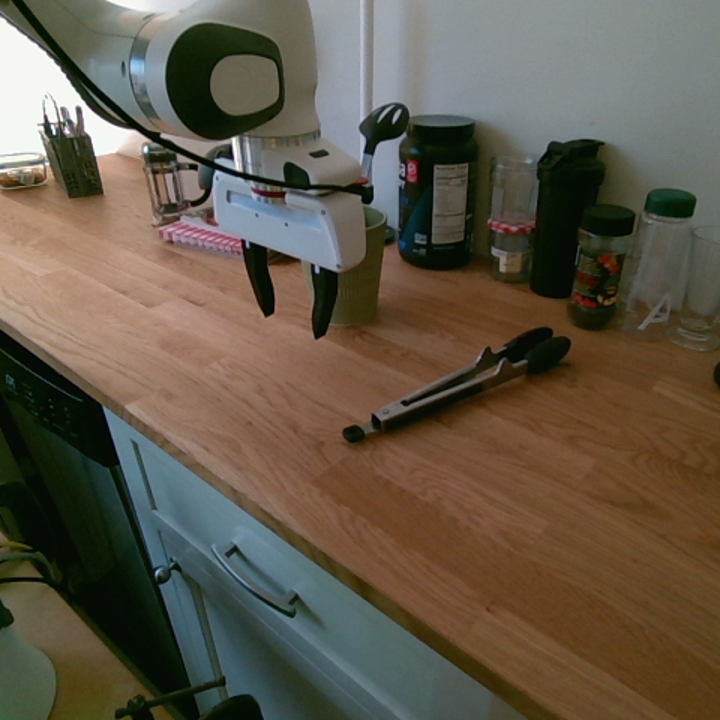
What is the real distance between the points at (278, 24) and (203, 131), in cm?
11.7
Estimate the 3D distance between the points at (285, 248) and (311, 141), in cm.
11.3
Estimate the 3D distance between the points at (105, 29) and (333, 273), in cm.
28.9
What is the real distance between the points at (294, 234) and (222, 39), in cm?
19.7
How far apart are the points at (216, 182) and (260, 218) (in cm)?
7.1
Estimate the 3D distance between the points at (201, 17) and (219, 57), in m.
0.04
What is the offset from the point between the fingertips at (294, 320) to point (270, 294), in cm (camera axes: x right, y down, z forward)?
-3.1, -3.1, 1.1
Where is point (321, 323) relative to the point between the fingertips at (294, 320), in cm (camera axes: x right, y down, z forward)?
3.7, 0.6, -3.6
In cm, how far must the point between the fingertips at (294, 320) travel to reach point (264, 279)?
5.9
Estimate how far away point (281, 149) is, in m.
0.55
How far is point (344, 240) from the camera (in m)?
0.57
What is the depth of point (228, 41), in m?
0.45
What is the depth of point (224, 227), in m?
0.67
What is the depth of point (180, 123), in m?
0.47
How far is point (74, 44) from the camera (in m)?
0.48
